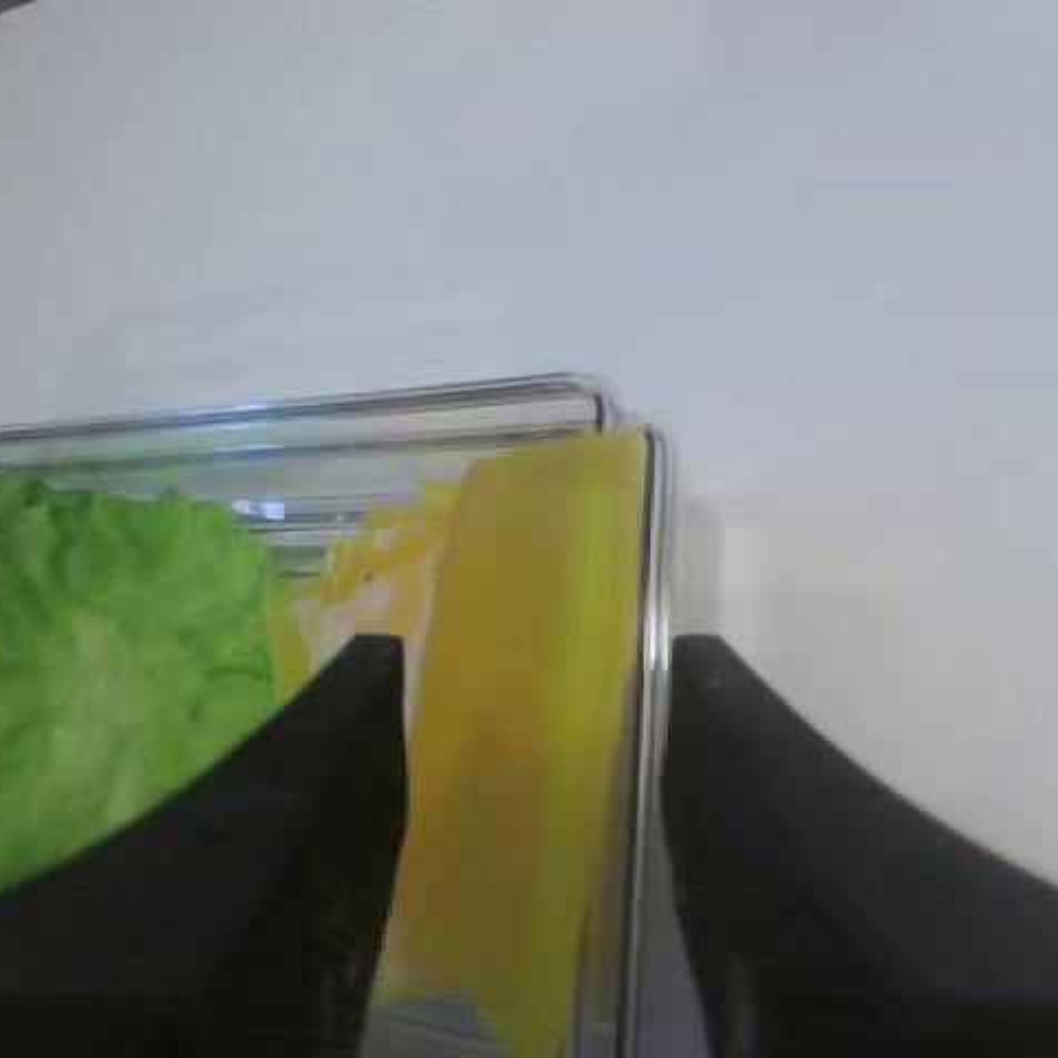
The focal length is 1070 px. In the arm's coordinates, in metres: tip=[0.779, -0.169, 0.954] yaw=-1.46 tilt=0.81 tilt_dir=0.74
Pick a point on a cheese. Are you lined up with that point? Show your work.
Cheese: at (525, 726)
Where the gripper would land if lowered straight down: (830, 742)
Error right in the image ≈ -0.028 m
Error up in the image ≈ 0.001 m
Image right, in the arm's axes = (cos(yaw), sin(yaw)) = (cos(-1.46), sin(-1.46)) = (0.111, -0.994)
Image up, in the arm's axes = (-sin(yaw), cos(yaw)) = (0.994, 0.111)
Move = error right × image right + error up × image up = -0.028 × (0.111, -0.994) + 0.001 × (0.994, 0.111) = (-0.002, 0.028) m
Goal = tip + move = (0.779, -0.169) + (-0.002, 0.028) = (0.777, -0.141) m
Distance to move = √((-0.002)² + 0.028²) = 0.028 m
Lined up (within 0.02 m)? 0.028 ≥ 0.02, so no
